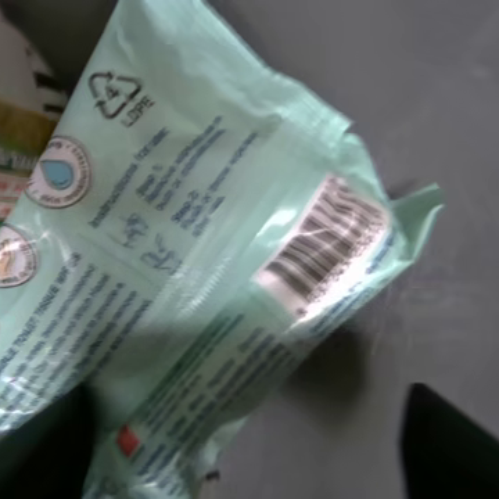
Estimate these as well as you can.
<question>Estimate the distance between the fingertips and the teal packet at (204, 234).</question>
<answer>Distance from the claw tips to the teal packet is estimated at 3.9 cm.</answer>
